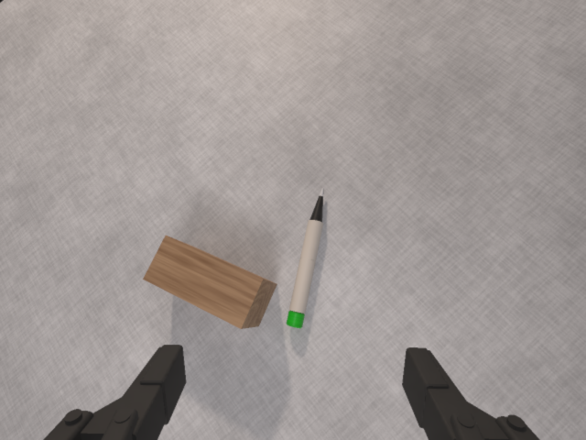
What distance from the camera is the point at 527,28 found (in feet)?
0.885

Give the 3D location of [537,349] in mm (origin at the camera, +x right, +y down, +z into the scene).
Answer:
(157, 83, 208)

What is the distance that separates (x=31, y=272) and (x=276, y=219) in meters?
0.230

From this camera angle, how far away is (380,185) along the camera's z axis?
10.10 inches

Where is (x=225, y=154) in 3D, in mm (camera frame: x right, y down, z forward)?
(-60, -58, 291)

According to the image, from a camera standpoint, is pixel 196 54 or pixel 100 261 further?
pixel 196 54

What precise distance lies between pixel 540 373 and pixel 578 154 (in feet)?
0.511

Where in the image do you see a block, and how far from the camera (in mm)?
[211,283], 218 mm

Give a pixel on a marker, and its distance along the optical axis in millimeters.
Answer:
(306,266), 238 millimeters

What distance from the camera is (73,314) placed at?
0.275 m

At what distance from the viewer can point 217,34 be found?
0.331 m

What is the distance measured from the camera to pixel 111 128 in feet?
1.059

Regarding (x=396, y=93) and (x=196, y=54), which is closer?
(x=396, y=93)

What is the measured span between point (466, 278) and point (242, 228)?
0.563ft

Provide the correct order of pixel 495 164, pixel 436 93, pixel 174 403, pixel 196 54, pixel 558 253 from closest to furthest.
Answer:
pixel 174 403
pixel 558 253
pixel 495 164
pixel 436 93
pixel 196 54

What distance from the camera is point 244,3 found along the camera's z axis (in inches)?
13.21

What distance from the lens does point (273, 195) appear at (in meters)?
0.271

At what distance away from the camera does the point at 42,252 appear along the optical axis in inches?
11.74

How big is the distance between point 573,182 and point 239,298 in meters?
0.248
